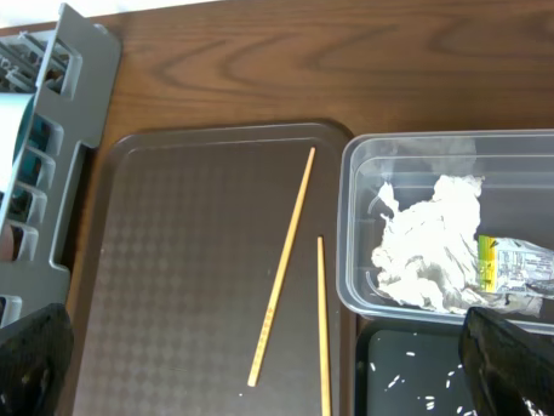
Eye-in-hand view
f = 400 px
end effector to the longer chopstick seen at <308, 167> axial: 12.3 inches
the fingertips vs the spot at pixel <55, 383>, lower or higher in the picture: higher
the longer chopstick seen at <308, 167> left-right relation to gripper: right
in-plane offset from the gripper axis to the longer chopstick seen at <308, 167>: 1.9 inches right, 2.8 inches down
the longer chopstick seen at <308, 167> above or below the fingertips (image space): above
